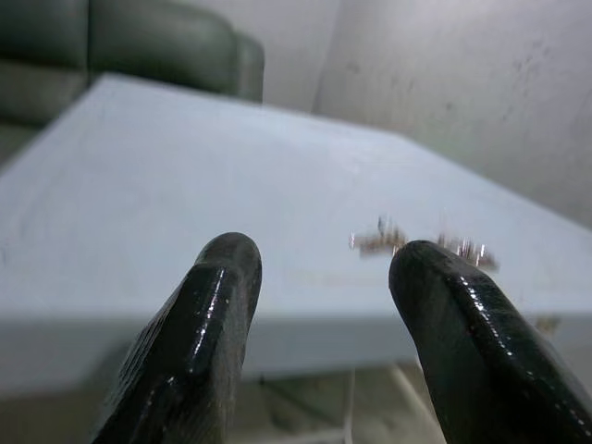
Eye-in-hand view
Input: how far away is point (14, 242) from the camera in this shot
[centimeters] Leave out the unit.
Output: 19.5
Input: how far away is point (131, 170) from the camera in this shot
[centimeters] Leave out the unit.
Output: 33.6
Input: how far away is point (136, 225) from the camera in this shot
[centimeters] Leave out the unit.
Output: 24.7
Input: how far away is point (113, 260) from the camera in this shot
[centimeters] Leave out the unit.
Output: 20.5
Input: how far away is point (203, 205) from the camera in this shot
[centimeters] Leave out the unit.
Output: 30.6
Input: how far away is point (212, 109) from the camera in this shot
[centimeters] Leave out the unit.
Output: 73.5
